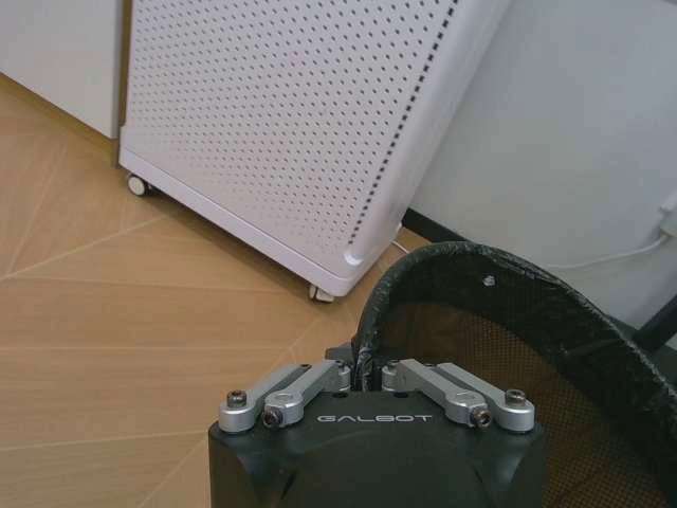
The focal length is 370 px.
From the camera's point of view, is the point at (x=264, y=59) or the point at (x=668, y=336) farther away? the point at (x=668, y=336)
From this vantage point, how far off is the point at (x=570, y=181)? 773 millimetres
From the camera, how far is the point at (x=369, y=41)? 445 millimetres
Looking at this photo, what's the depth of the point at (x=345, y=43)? 460 millimetres
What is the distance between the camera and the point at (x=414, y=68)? 434 millimetres
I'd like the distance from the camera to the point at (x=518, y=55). 725 millimetres
